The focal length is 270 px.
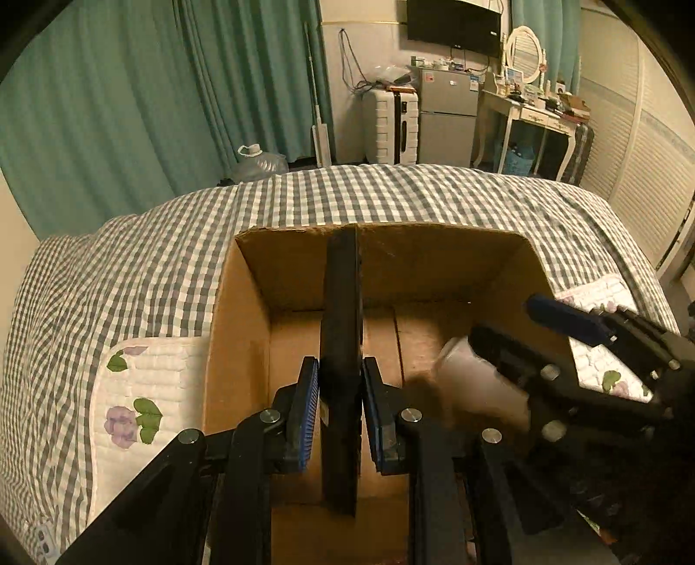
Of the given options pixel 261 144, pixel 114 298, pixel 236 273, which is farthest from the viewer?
pixel 261 144

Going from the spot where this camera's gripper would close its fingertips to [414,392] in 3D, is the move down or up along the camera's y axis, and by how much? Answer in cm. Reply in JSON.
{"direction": "down", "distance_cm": 4.8}

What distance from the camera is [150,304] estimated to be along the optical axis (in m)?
0.25

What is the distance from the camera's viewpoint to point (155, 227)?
1.159 feet

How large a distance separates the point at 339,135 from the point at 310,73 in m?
0.56

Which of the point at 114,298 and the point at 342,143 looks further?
the point at 342,143

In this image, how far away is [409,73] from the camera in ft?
3.73

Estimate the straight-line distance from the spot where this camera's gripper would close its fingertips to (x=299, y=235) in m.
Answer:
0.09

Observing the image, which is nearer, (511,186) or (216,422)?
(216,422)

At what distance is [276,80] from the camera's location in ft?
4.60

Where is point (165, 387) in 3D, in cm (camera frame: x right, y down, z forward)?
(-16.4, 8.6, 20.6)

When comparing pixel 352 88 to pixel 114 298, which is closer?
pixel 114 298

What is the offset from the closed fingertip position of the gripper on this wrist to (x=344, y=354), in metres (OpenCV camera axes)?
(0.003, -0.011, -0.022)

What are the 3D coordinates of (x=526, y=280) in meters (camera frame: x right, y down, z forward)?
(0.151, -0.014, 0.175)

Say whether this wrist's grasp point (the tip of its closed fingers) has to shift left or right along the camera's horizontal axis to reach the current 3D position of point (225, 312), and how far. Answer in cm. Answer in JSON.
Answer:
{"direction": "left", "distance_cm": 6.3}

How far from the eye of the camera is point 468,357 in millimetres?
177

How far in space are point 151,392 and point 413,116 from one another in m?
1.74

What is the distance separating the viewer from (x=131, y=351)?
0.22m

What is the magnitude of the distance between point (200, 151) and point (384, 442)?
6.565 feet

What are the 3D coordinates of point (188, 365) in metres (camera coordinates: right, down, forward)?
(-0.142, 0.064, 0.220)

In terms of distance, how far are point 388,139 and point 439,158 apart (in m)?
0.40

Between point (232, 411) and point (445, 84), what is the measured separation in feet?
6.01

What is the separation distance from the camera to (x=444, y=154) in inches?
59.84

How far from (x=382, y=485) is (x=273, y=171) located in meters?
1.48

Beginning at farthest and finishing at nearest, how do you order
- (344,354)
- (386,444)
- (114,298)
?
1. (114,298)
2. (344,354)
3. (386,444)

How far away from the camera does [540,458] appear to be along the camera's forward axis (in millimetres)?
52

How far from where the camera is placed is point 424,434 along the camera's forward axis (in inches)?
2.65
